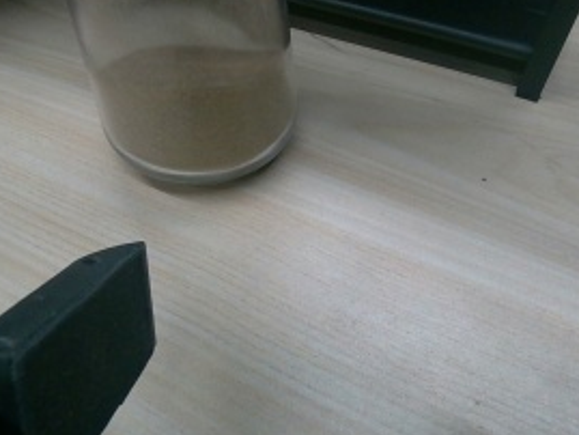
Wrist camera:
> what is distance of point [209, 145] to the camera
21.7 cm
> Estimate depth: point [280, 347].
17.7 cm
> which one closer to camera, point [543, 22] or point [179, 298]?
point [179, 298]
